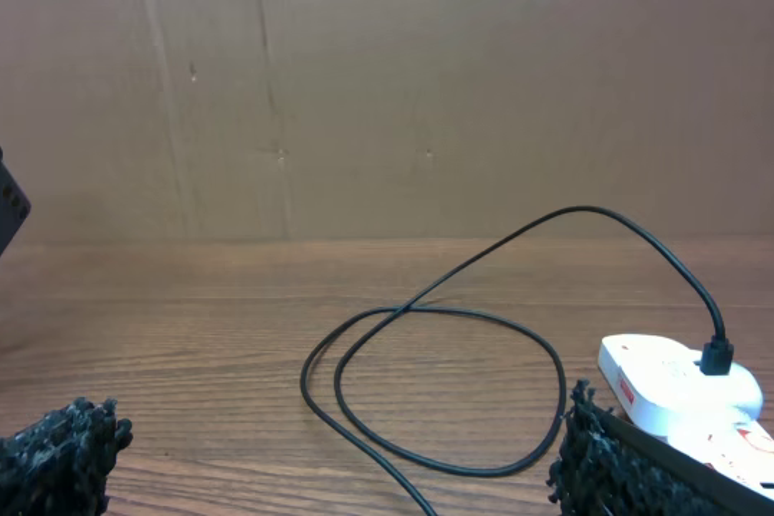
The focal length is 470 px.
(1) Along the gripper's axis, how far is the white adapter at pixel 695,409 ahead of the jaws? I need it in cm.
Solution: Around 13.4 cm forward.
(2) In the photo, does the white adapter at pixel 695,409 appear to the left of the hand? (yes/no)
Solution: no
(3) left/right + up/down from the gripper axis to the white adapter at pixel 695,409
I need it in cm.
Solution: Go 20.2 cm right and 11.8 cm down.
